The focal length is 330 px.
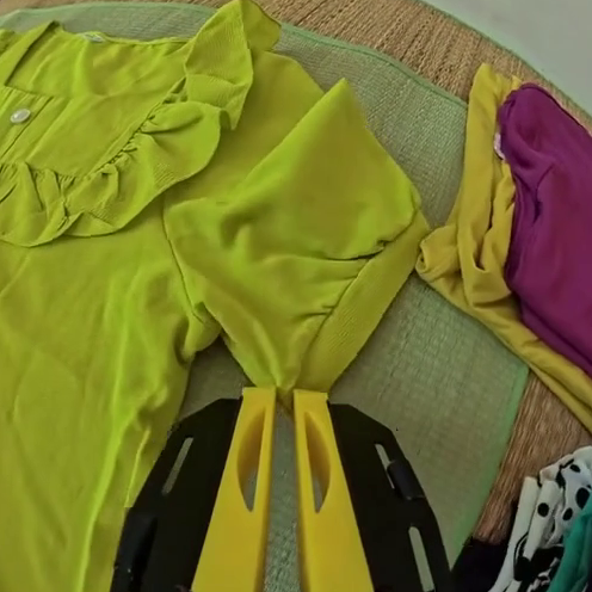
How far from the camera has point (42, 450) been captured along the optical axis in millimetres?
178

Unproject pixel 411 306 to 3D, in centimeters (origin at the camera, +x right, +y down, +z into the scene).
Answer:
(8.9, 0.5, 25.4)

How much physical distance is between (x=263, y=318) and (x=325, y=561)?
0.165 metres

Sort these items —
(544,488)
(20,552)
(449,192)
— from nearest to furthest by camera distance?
(20,552) < (544,488) < (449,192)

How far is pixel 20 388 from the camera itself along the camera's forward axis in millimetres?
190

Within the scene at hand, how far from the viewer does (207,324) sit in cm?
20.9

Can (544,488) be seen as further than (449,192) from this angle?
No

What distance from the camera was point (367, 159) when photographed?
0.836 feet

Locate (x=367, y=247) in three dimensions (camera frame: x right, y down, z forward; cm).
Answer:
(5.0, -3.6, 24.0)

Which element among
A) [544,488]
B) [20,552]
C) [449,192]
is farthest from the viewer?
[449,192]

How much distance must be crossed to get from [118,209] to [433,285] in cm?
24.7

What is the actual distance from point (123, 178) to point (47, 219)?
2.84 inches

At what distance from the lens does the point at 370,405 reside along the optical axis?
223 mm

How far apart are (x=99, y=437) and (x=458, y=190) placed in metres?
0.365

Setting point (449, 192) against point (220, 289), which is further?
point (449, 192)

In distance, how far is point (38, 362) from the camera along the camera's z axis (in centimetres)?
19.8

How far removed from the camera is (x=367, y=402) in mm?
223

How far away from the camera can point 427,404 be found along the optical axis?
0.753ft

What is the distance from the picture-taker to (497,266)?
235 millimetres

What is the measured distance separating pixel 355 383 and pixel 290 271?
0.293 ft

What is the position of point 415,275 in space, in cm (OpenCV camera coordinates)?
(9.5, -2.0, 26.4)

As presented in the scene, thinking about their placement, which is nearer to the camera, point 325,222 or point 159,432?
point 159,432

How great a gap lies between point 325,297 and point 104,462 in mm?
187
